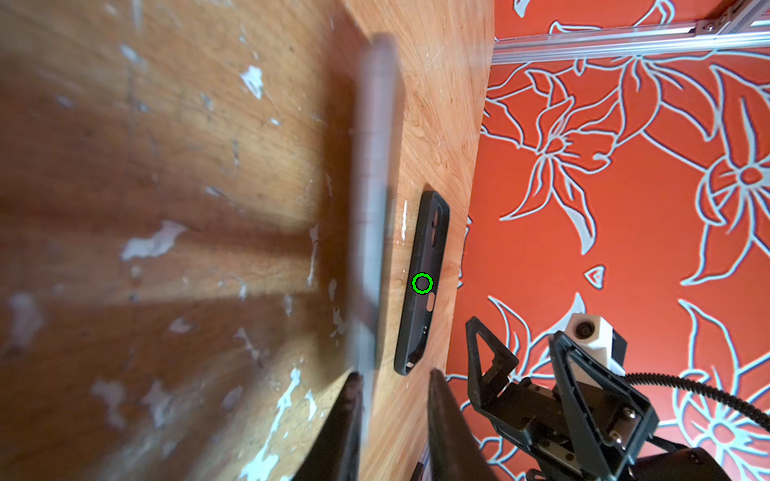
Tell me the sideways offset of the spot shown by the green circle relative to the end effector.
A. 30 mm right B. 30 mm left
A. 30 mm right
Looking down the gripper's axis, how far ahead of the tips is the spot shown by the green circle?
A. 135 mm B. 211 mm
A. 135 mm
